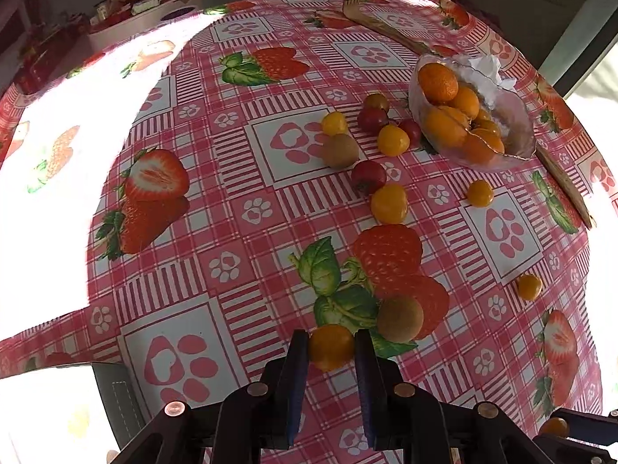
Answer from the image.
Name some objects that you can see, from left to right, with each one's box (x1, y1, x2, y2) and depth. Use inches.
red tomato: [351, 160, 387, 195]; 6.4 in
red tomato: [357, 107, 389, 134]; 7.2 in
orange fruit: [377, 124, 410, 157]; 7.0 in
red tomato: [398, 119, 422, 147]; 7.3 in
clear plastic bowl: [408, 54, 535, 172]; 7.8 in
orange fruit: [418, 63, 459, 105]; 6.7 in
orange fruit: [423, 108, 468, 147]; 6.5 in
orange fruit: [439, 106, 469, 129]; 6.9 in
orange fruit: [448, 84, 480, 119]; 7.6 in
orange fruit: [472, 119, 501, 137]; 8.0 in

